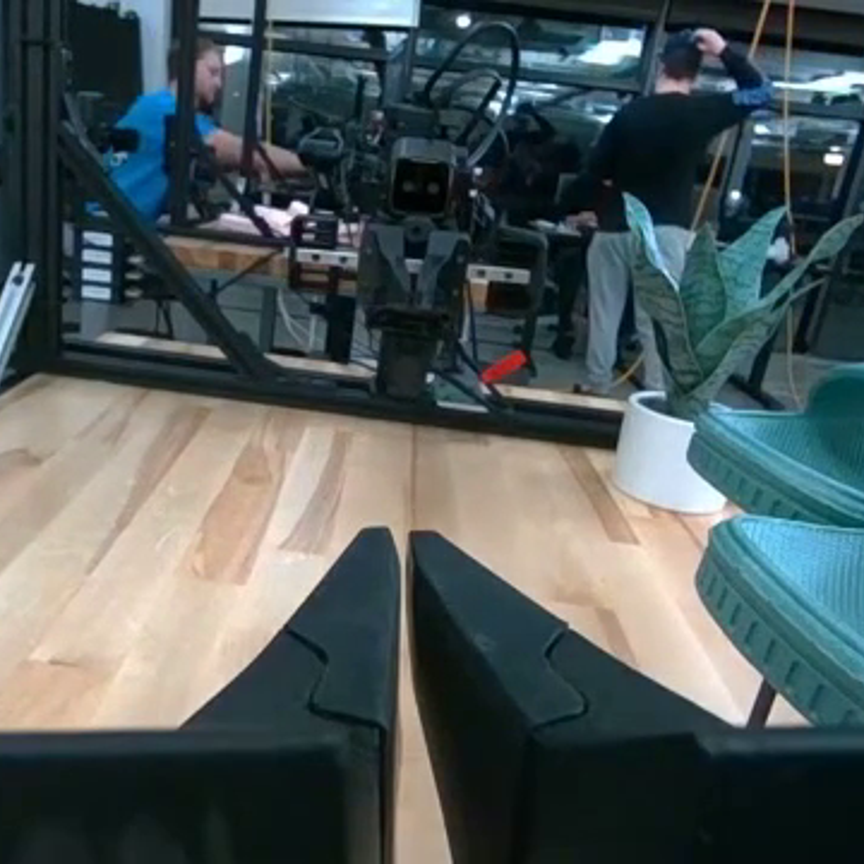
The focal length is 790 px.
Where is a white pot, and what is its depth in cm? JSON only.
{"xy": [661, 481], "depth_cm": 63.2}
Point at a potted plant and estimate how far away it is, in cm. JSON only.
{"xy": [714, 310], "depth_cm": 60.1}
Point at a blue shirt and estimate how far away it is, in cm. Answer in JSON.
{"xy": [142, 171], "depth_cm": 202.5}
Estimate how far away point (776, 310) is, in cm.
58.5
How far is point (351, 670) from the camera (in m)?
0.07
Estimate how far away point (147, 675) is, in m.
0.37
